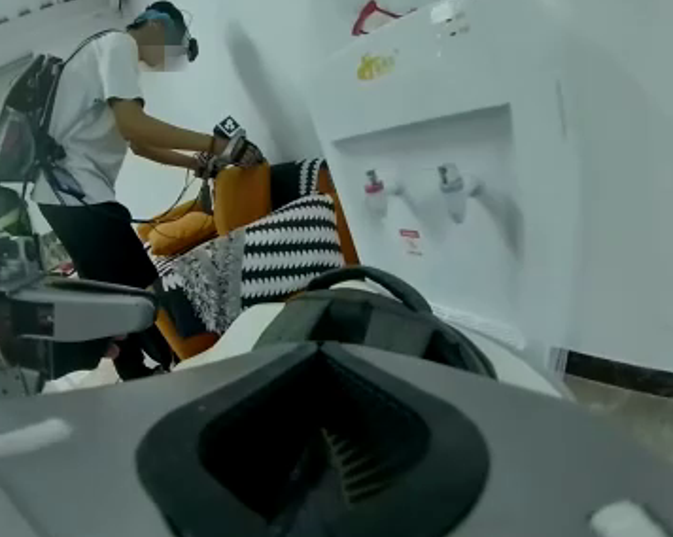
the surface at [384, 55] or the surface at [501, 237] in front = the surface at [384, 55]
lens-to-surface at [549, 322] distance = 0.307m
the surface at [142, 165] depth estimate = 2.297m
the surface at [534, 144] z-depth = 0.211m
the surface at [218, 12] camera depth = 0.858m
